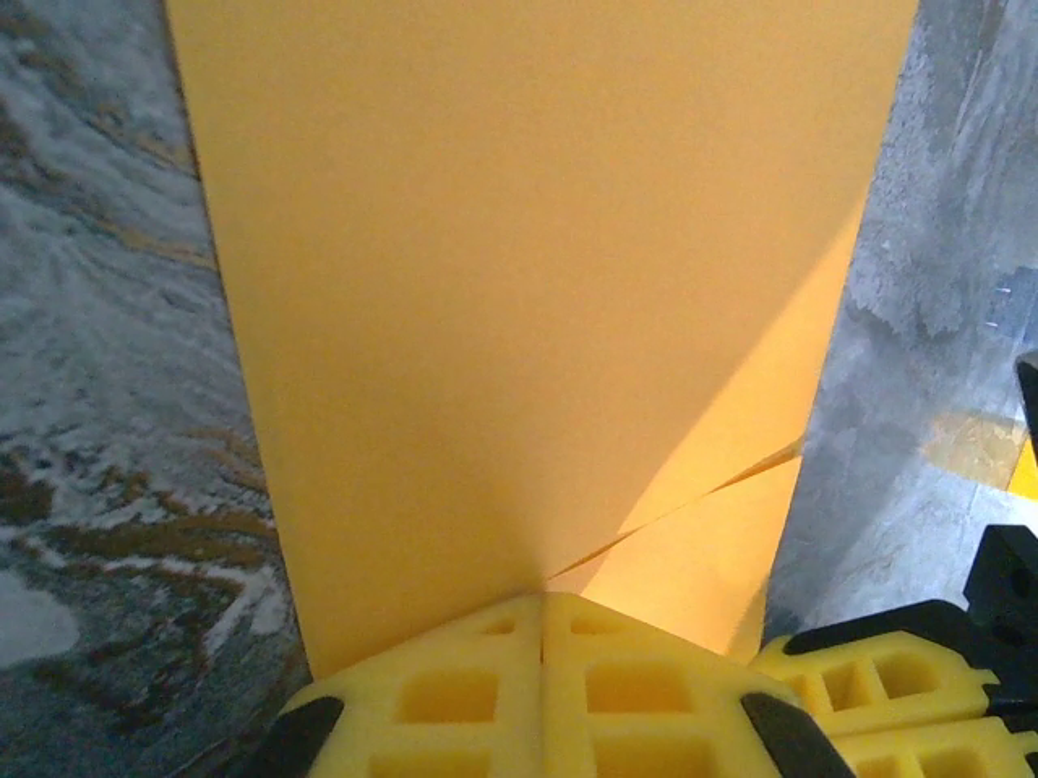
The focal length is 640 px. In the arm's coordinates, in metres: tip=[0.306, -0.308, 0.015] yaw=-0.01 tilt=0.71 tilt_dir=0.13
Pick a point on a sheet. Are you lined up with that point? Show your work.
Sheet: pixel (536, 292)
Going straight down, the gripper lands at: (531, 625)
Gap right in the image ≈ -0.001 m
Gap up in the image ≈ 0.050 m
Image right, in the arm's axes = (cos(yaw), sin(yaw)) = (cos(-0.01), sin(-0.01)) = (1.000, -0.010)
Image up, in the arm's axes = (-sin(yaw), cos(yaw)) = (0.010, 1.000)
Move = gap right × image right + gap up × image up = -0.001 × (1.000, -0.010) + 0.050 × (0.010, 1.000) = (-0.001, 0.050) m
New position = tip + move = (0.306, -0.308) + (-0.001, 0.050) = (0.305, -0.258) m
Length of the move = √((-0.001)² + 0.050²) = 0.050 m
Lined up (within 0.02 m)? 0.050 ≥ 0.02, so no
